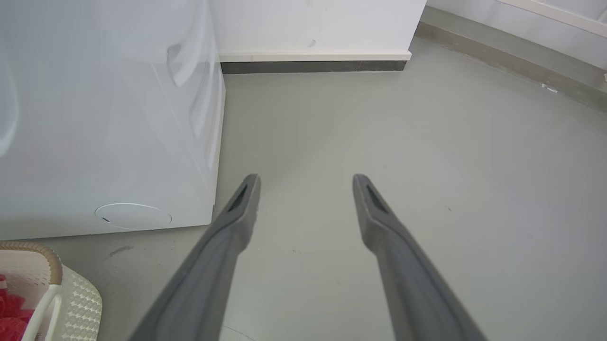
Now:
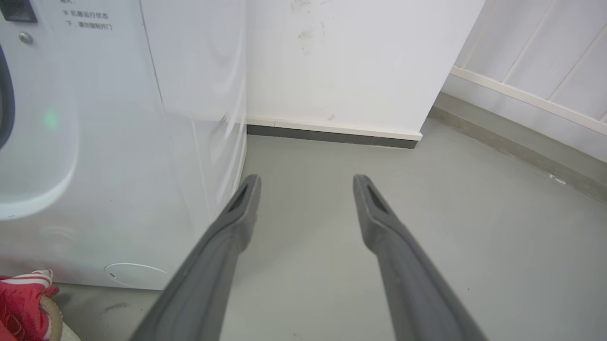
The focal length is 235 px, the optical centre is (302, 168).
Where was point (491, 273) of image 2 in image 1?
[479, 181]
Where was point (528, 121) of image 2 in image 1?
[522, 30]
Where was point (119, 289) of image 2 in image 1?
[119, 235]
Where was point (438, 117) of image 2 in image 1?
[427, 35]
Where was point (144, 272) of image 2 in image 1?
[136, 212]
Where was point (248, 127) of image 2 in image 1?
[223, 65]
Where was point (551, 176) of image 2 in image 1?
[543, 85]
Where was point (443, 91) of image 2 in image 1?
[431, 6]
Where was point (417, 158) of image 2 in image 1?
[406, 82]
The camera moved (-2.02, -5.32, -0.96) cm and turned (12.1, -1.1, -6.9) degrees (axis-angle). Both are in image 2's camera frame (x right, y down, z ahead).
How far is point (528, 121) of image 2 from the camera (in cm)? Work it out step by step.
Match in image 1: (522, 30)
Lens distortion: too large to triangulate
Estimated depth ~ 117.4 cm
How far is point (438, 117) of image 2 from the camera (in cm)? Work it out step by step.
Match in image 1: (427, 35)
Lens distortion: small
With the camera's turn undone = (427, 35) rotated by (-12.1, 1.1, 6.9) degrees = (433, 108)
Disparity in y = 108 - 117 = -9 px, too small to triangulate
Estimated depth ~ 123.6 cm
